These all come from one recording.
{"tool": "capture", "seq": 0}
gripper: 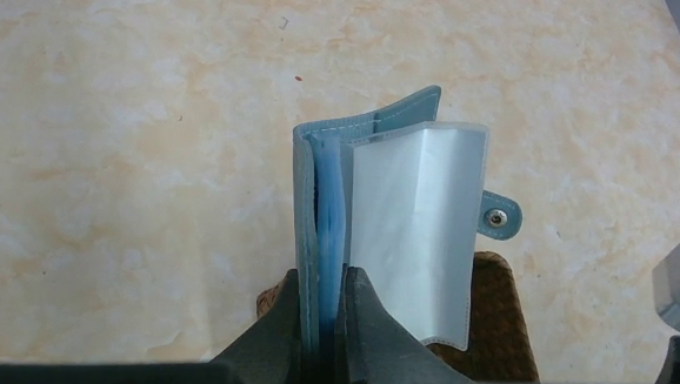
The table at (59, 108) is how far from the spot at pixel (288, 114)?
Best guess: 0.193 m.

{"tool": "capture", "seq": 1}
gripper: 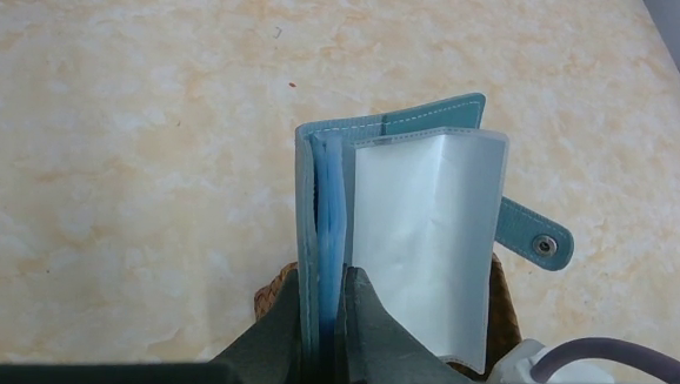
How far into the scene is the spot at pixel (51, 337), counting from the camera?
Estimated at 0.350 m.

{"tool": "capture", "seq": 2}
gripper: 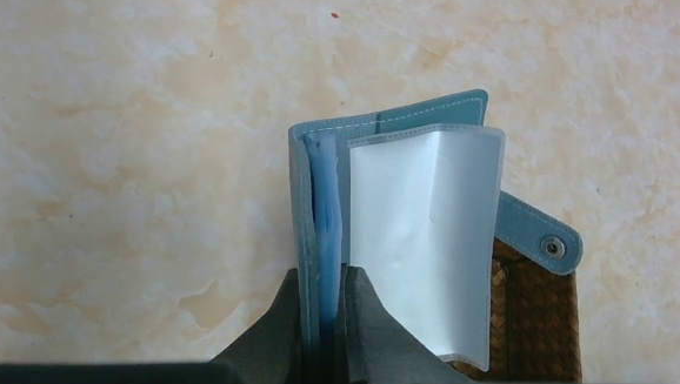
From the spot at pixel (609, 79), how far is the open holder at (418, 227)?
I'd say 0.510 m.

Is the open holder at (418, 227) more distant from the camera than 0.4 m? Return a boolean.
false

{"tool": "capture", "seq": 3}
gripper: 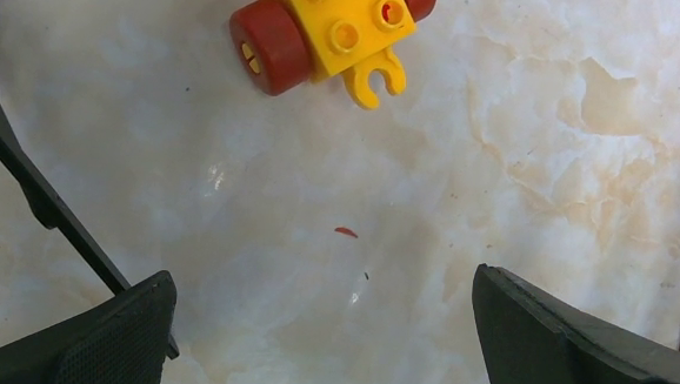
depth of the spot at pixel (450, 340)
About 0.198 m.

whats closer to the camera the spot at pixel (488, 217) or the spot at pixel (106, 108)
The spot at pixel (106, 108) is closer to the camera.

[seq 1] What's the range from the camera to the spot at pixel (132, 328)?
It's about 0.372 m away.

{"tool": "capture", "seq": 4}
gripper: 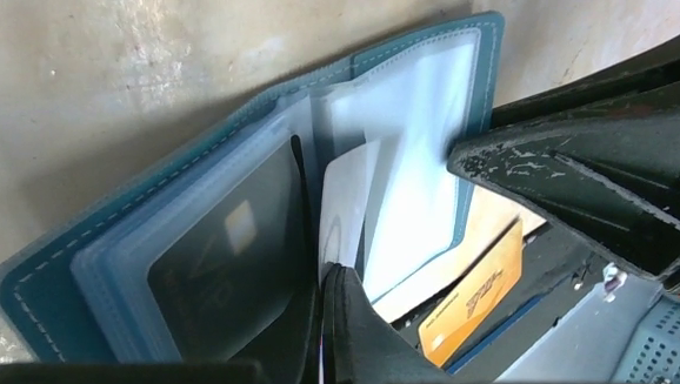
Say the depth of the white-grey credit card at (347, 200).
0.150 m, roughly.

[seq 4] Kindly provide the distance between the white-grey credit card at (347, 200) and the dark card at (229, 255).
About 0.047 m apart.

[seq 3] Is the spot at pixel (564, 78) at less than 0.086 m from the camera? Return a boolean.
false

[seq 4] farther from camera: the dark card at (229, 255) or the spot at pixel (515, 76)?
The spot at pixel (515, 76) is more distant.

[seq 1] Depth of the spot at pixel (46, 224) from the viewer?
About 0.379 m from the camera.

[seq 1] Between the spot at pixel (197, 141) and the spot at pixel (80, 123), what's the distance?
I get 0.097 m.

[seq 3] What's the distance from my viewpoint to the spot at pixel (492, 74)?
Roughly 0.198 m from the viewpoint.

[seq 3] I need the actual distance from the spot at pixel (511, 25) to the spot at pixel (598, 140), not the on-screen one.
Just about 0.063 m.

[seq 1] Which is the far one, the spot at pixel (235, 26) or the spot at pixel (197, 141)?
That's the spot at pixel (235, 26).

